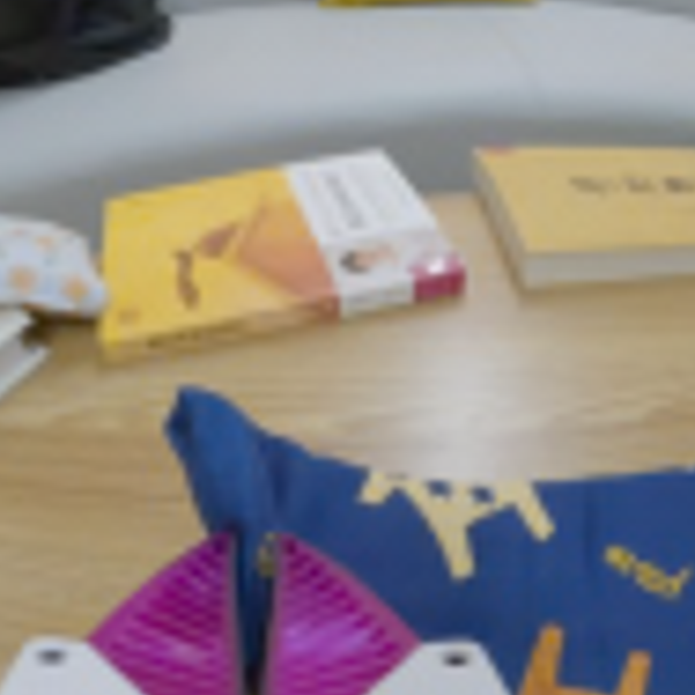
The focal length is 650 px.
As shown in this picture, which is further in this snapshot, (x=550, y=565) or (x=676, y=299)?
(x=676, y=299)

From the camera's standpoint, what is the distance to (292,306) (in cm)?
34.0

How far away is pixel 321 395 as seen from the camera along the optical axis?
313mm

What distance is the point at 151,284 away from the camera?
0.36 m

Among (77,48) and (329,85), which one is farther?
(77,48)

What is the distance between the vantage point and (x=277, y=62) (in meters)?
0.83

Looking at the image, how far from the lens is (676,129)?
745mm

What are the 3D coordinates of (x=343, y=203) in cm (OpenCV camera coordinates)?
(-0.1, -9.2, 41.0)

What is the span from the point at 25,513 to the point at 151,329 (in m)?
0.12

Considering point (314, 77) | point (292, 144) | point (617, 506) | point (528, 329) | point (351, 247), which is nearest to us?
point (617, 506)

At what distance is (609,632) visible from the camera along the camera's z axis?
0.670 ft

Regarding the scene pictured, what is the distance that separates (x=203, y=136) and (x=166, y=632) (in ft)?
2.23

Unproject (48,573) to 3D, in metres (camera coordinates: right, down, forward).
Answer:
(-0.121, 0.097, 0.238)

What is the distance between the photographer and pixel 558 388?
0.31m

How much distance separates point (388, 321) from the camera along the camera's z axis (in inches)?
13.82

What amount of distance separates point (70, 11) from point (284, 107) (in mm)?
385

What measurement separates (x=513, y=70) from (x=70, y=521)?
769 mm

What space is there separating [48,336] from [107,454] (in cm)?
10.4

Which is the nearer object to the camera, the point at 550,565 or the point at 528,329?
the point at 550,565

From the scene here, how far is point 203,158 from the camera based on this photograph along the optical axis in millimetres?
707

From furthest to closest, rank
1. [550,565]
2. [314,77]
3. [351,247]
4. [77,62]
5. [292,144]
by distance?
[77,62] → [314,77] → [292,144] → [351,247] → [550,565]

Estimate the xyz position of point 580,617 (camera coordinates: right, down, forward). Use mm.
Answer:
(86, 98, 208)

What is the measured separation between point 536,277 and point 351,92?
1.540 ft
